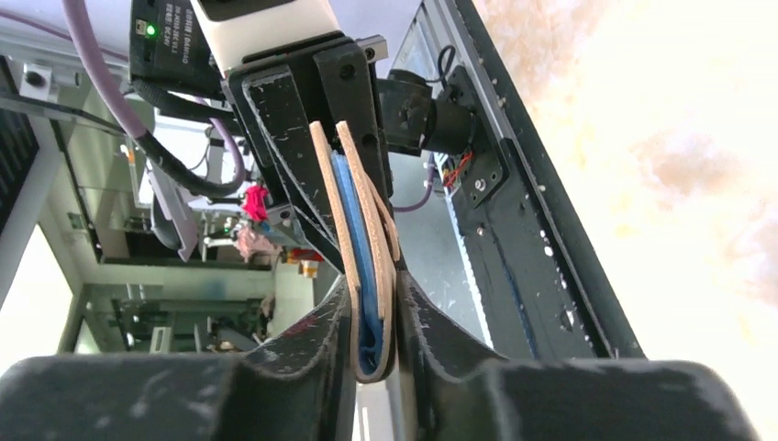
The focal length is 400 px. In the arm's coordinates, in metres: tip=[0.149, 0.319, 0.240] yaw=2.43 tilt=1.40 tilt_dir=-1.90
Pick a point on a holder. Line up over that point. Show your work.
Holder: pixel (367, 266)
Going straight down, the gripper lands at: (720, 300)
Offset right in the image ≈ 0.029 m, ignoring height (the point only appears left of the landing spot because of the viewpoint)
Offset up in the image ≈ -0.001 m
Image right, in the arm's axes = (cos(yaw), sin(yaw)) = (cos(2.43), sin(2.43)) = (-0.757, 0.653)
Image up, in the arm's axes = (-sin(yaw), cos(yaw)) = (-0.653, -0.757)
Move = offset right · image right + offset up · image up = 0.029 · (-0.757, 0.653) + (-0.001) · (-0.653, -0.757) = (-0.021, 0.020) m
New position = tip + move = (0.149, 0.319) + (-0.021, 0.020) = (0.128, 0.339) m
Length of the move = √((-0.021)² + 0.020²) = 0.029 m
Lined up already (within 0.02 m)? 0.029 ≥ 0.02, so no
